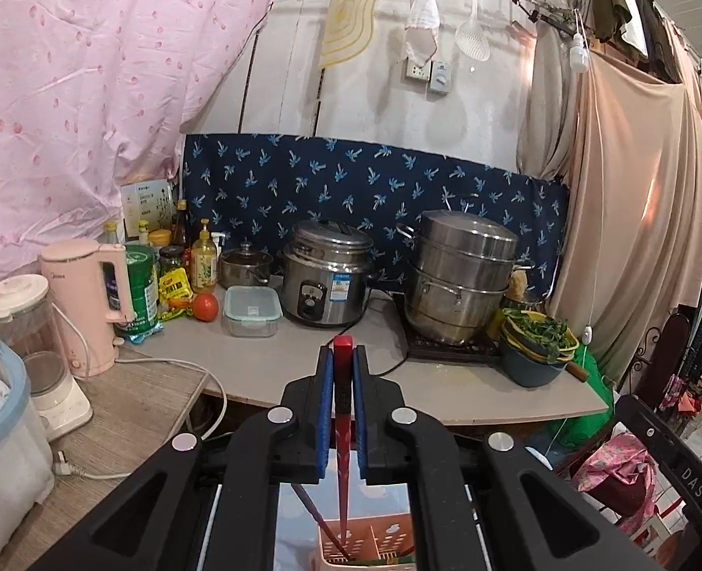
Q: I want to know how far the pink kettle at (87, 299) is from the camera. Answer in a sentence.
A: The pink kettle at (87, 299) has a depth from the camera of 414 mm.
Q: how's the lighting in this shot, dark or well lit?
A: Fairly well lit
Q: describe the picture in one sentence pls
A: A black gripper holds a red and black stick over a pink basket, in front of a cluttered kitchen counter with cookware, condiments and a bowl of leafy greens.
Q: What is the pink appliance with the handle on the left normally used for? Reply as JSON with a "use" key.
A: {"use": "boiling water"}
